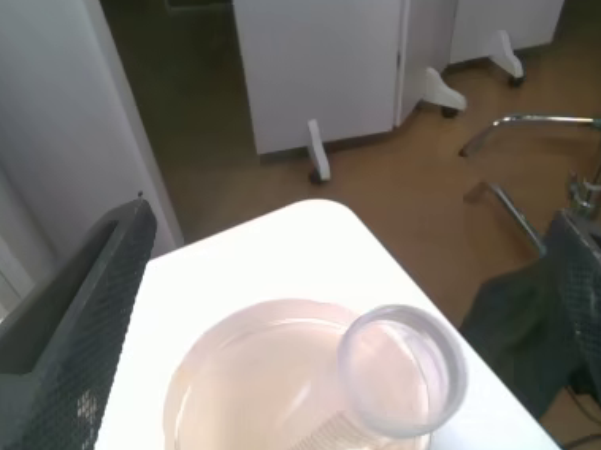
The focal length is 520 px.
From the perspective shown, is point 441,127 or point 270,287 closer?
point 270,287

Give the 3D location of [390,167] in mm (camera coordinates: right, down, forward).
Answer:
(246, -156, 1403)

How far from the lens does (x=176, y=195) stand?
142.0 cm

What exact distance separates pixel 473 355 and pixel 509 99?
4.938 feet

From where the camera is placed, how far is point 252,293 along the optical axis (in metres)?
0.279

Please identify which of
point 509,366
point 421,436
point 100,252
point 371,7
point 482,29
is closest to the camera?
point 100,252

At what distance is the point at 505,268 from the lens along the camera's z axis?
44.44 inches

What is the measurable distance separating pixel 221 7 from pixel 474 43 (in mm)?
1108

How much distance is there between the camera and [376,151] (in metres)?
1.451

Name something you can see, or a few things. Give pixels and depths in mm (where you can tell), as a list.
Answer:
- clear tube [398, 374]
- paper cup [206, 414]: 141 mm

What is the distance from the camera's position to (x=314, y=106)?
1.370m

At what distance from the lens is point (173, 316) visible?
10.70 inches

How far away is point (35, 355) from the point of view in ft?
0.263

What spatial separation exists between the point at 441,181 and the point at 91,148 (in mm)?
857

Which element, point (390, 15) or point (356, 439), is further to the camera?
point (390, 15)

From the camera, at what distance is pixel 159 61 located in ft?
6.377

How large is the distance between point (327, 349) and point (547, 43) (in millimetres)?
1903

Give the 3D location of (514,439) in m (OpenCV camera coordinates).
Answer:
(0.090, 0.091, 0.211)
